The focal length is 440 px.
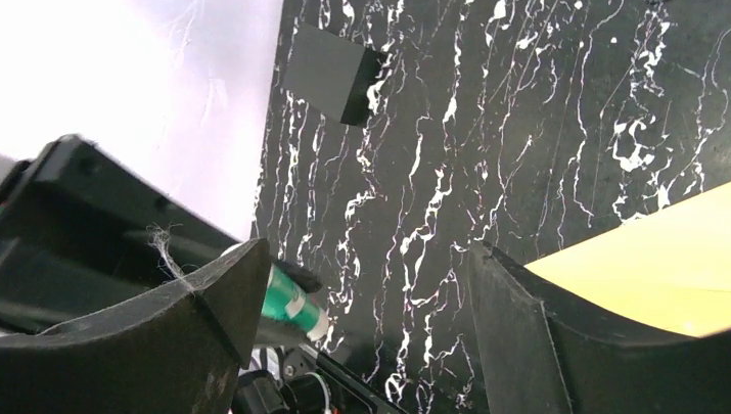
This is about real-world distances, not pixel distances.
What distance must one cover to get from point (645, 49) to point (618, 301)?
20.1 cm

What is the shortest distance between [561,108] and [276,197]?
0.469 metres

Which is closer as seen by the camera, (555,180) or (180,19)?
(555,180)

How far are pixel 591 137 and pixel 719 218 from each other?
11.1cm

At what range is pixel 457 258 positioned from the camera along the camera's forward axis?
18.17 inches

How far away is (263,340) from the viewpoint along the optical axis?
0.202 m

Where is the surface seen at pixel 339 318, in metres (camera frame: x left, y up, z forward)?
(0.033, -0.149, 0.599)

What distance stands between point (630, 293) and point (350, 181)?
35.6 centimetres

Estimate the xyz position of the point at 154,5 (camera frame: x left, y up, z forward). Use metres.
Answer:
(0.305, 0.292, 0.649)

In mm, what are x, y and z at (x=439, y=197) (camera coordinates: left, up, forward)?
(-81, 10, 482)

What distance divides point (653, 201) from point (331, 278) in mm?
404

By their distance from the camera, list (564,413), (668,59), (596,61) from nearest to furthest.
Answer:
(564,413)
(668,59)
(596,61)

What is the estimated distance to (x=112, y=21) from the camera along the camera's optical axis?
2.034 ft

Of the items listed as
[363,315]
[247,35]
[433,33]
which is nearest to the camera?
[433,33]

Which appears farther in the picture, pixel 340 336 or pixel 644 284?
pixel 340 336

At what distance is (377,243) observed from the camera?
21.64 inches

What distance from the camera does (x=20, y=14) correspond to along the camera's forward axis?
1.827 feet

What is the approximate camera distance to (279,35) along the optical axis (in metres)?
0.734

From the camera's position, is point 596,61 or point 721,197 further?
point 596,61

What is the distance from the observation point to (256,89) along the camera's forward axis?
764mm

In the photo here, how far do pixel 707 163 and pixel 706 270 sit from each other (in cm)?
7.7

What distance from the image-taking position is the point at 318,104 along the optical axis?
0.609m

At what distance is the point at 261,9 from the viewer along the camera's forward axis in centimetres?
75.5
